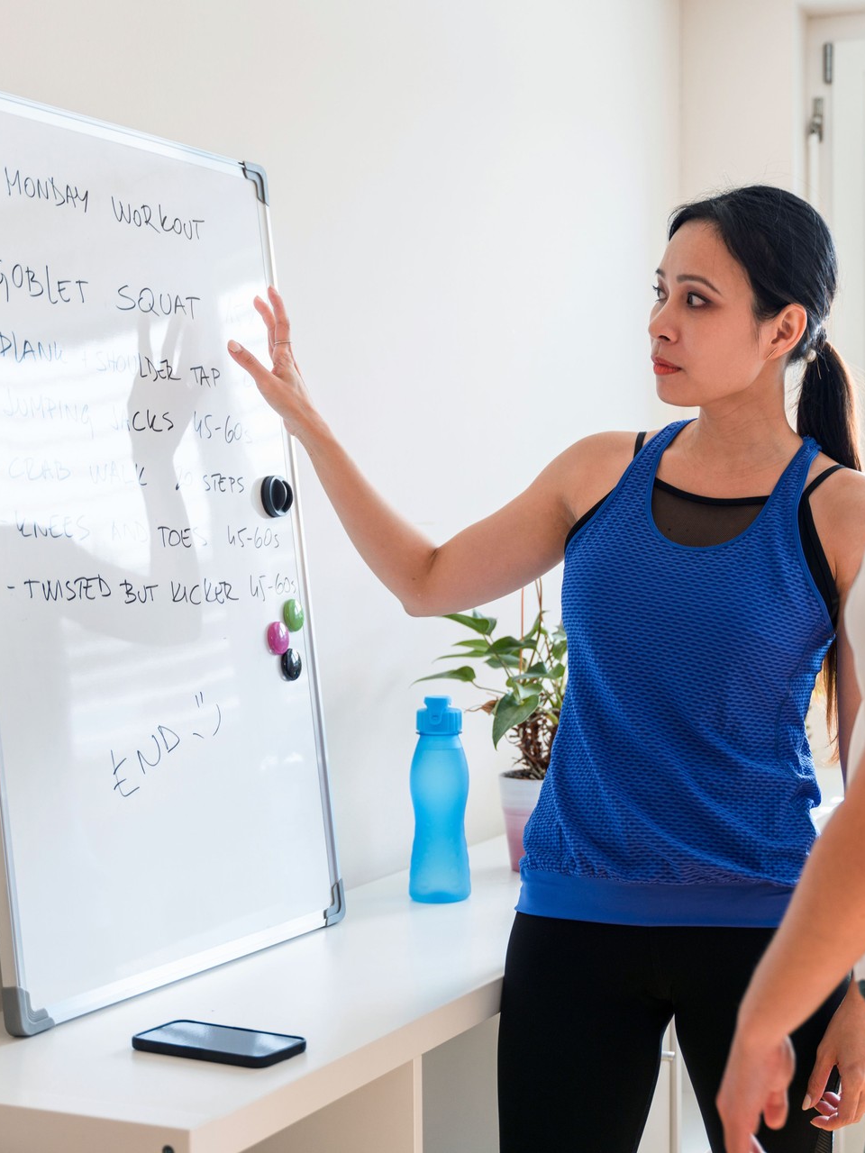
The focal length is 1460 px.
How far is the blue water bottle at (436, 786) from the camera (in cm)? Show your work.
Edges: (440, 696), (439, 902)
Physical size across the line of sight ~ 26.0 cm
Apparent size = sqrt((440 - 439)**2 + (902 - 696)**2) = 206 px
Depth = focal length * physical size / apparent size = 1460 * 26.0 / 206 = 184.3 cm
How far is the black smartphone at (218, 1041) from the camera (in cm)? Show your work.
Edges: (140, 1032), (295, 1055)
Physical size across the line of sight ~ 13.5 cm
Apparent size = sqrt((295 - 140)**2 + (1055 - 1032)**2) = 157 px
Depth = focal length * physical size / apparent size = 1460 * 13.5 / 157 = 125.5 cm
